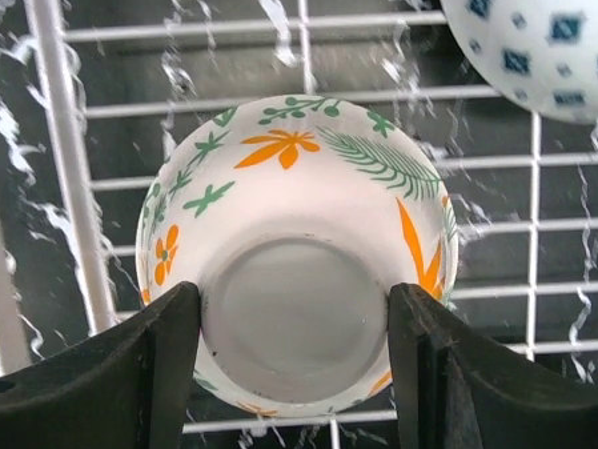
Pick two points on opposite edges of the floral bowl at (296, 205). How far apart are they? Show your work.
Actual size ≈ 10.5 cm
Edge pixels: (204, 386), (379, 115)
Size in the image = √((379 - 204)² + (386 - 115)²) = 323 px
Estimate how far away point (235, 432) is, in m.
0.271
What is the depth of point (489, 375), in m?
0.080
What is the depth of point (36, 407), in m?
0.059
